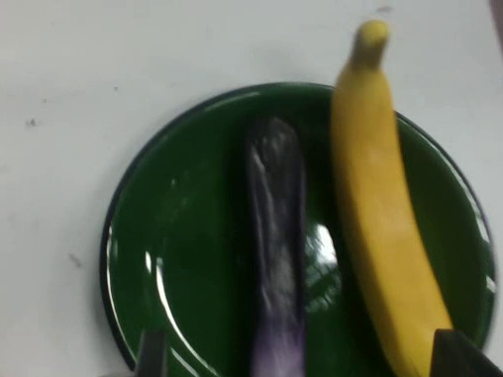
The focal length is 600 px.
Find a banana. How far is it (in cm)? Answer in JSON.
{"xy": [389, 257], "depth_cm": 33.0}
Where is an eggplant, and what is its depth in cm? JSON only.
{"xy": [274, 170], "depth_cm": 35.3}
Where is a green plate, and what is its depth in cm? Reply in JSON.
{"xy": [178, 261], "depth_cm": 37.3}
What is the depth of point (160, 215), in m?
0.379
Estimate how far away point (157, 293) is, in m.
0.363
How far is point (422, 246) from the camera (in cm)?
33.6
